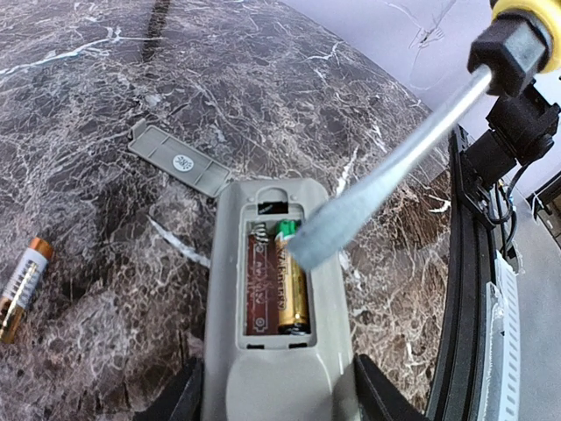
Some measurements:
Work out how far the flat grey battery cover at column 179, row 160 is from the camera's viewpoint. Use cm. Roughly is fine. ~15cm.
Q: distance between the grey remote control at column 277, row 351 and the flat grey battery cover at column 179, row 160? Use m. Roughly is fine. ~0.11m.
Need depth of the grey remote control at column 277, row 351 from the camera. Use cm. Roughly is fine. ~8cm.
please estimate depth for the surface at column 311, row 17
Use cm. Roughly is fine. ~52cm.
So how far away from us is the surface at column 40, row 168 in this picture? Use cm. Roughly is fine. ~12cm.
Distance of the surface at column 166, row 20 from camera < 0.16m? No.
